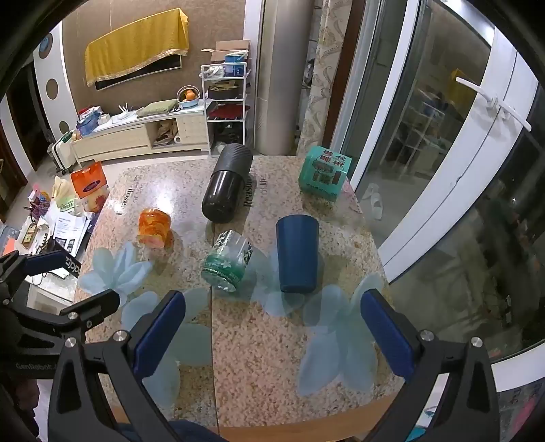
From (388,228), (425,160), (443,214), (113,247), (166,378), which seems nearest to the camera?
(166,378)

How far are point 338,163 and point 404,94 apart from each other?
737 millimetres

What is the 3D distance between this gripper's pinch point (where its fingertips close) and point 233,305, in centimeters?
21.7

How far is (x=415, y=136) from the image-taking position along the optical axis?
1474mm

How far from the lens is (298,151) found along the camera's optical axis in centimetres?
161.8

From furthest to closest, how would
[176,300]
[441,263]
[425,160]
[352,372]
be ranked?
[425,160] → [441,263] → [352,372] → [176,300]

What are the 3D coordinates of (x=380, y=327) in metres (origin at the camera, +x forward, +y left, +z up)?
(0.086, -0.053, -0.048)

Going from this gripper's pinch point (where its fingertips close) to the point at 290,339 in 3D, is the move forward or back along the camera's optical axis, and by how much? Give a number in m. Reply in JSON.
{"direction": "forward", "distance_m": 0.164}

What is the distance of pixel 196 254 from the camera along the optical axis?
1.192 ft

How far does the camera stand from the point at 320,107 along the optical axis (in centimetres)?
125.7

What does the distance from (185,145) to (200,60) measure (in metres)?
0.819

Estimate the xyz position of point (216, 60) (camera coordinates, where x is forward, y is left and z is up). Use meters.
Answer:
(1.137, 0.431, 1.282)

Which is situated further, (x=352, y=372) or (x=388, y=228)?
(x=388, y=228)

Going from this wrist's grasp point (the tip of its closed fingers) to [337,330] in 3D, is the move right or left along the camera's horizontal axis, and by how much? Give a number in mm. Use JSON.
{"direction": "right", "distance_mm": 102}

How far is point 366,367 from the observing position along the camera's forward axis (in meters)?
0.266

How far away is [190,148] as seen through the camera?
66.16 inches

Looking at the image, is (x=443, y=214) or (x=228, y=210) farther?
(x=443, y=214)

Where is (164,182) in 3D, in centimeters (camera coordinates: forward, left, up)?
(46.7, 27.8, 12.4)

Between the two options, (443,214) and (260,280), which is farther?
(443,214)

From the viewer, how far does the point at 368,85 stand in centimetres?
110.0

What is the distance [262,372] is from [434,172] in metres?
2.571

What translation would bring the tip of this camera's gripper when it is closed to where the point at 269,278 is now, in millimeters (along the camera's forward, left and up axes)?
(221, 9, -45)

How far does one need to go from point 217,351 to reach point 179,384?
89 millimetres

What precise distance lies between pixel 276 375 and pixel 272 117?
160.9 cm

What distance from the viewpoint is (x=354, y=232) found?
1.385 feet

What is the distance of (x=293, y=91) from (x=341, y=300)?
151.2cm

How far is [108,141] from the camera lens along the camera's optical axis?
1.456 m
